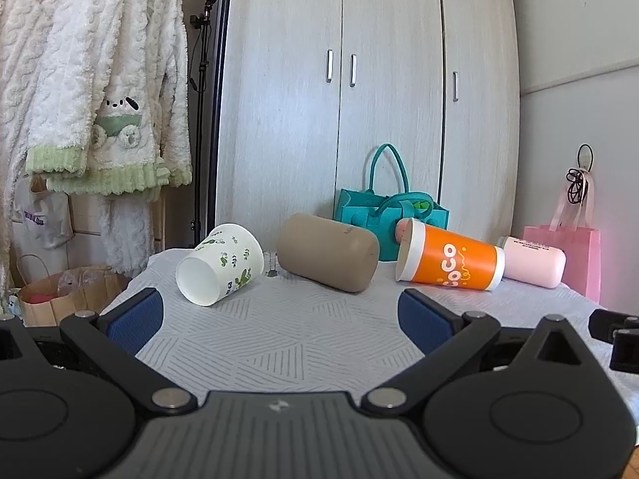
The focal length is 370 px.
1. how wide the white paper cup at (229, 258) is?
5.9 cm.
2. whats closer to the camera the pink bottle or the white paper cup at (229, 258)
The white paper cup.
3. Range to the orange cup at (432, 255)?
40.5 cm.
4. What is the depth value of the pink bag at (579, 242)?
71.6 cm.
